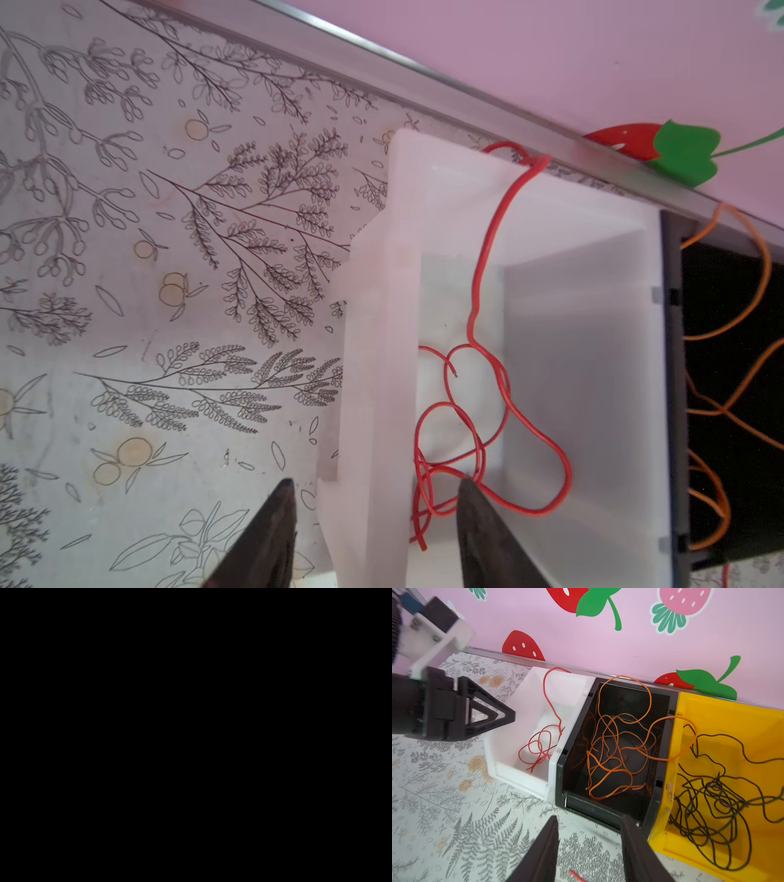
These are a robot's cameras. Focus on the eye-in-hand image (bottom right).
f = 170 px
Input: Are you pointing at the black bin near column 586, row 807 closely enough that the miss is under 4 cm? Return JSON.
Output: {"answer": false}
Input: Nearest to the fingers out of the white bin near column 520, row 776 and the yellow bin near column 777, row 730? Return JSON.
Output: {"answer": "white bin"}
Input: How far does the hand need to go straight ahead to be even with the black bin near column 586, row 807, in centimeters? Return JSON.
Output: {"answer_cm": 8.4}
